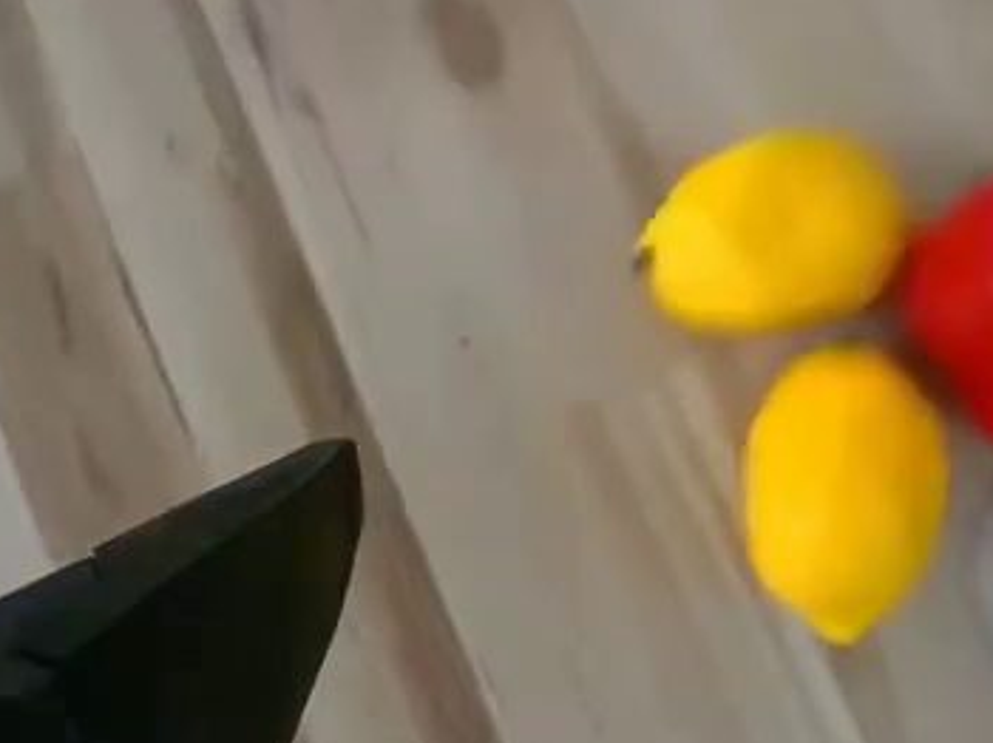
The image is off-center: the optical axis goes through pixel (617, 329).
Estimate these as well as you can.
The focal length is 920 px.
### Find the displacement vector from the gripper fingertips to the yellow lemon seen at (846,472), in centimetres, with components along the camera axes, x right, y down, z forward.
[4.3, 1.4, 10.1]

